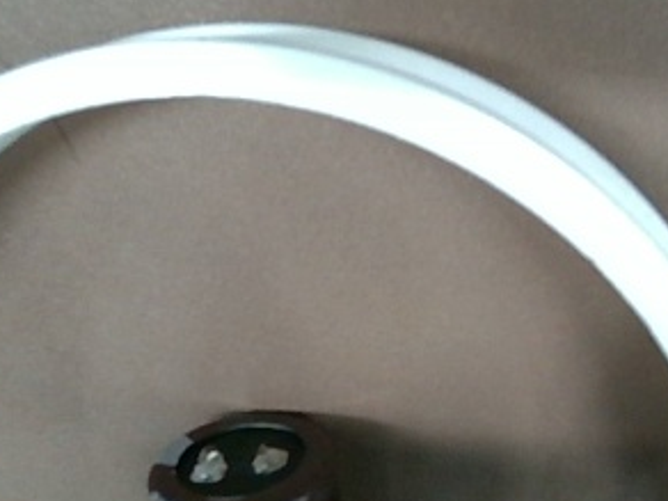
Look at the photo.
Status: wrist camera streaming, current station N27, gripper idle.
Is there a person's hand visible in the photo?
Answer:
No, there is no hand in view.
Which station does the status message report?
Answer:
N27
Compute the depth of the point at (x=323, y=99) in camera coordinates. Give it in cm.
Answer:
Estimated at 10.8 cm.
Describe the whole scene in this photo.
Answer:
A glossy white curved band arcs across the upper part of the view against a plain brownish surface. Near the bottom edge is a dark, rounded object with a black face bearing two small, shiny, silvery bits.
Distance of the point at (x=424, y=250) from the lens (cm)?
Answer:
It's 13.9 cm away.
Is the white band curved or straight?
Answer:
Curved into an arc
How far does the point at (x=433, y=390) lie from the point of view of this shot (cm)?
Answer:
It's about 14.7 cm away.
